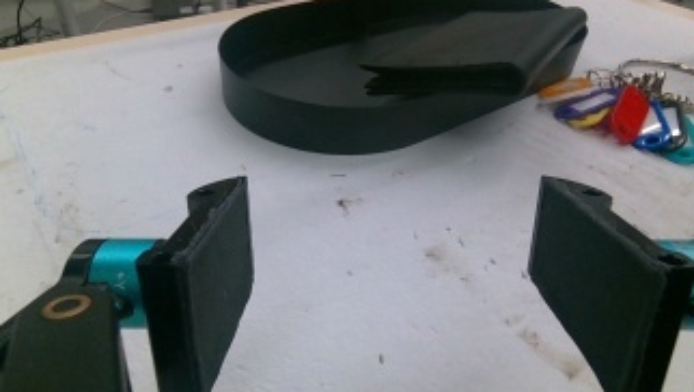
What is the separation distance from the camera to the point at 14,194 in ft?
0.73

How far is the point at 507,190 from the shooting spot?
0.803 feet

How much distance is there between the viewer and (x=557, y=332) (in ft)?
0.58

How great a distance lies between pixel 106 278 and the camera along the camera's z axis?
79 millimetres

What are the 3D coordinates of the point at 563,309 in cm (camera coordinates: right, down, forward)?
(4.5, 2.4, 9.6)

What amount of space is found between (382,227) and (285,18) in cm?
20.4

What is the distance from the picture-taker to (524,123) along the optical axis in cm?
29.9

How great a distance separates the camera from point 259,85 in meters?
0.31

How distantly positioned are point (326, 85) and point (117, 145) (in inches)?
5.37

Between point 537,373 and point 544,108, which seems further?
point 544,108

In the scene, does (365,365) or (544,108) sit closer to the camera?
(365,365)

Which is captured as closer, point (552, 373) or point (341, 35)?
point (552, 373)

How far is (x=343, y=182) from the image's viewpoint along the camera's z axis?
24.2 centimetres

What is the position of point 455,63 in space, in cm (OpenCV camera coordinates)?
(5.8, -7.0, 24.8)

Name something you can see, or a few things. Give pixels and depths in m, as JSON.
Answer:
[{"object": "keys", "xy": [639, 113], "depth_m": 0.284}]

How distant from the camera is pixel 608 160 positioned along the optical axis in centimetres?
27.3

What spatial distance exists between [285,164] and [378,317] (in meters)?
0.11

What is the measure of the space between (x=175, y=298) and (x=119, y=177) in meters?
0.19
